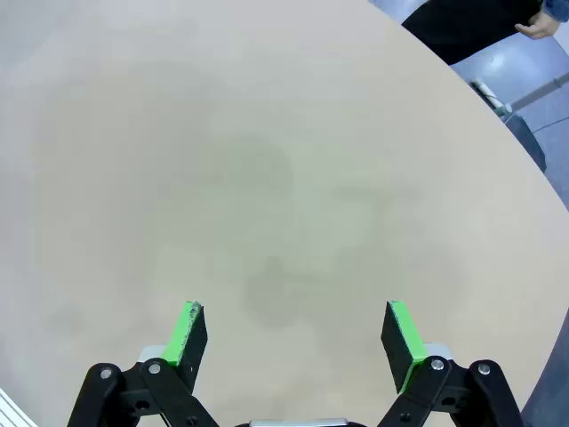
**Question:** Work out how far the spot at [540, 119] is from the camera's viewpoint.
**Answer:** 1406mm

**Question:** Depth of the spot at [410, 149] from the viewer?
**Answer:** 294mm

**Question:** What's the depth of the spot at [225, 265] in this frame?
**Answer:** 253mm

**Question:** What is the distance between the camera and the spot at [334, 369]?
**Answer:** 257mm

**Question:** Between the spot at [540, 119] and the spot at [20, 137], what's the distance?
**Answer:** 2188mm

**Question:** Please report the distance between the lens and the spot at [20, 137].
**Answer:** 230mm

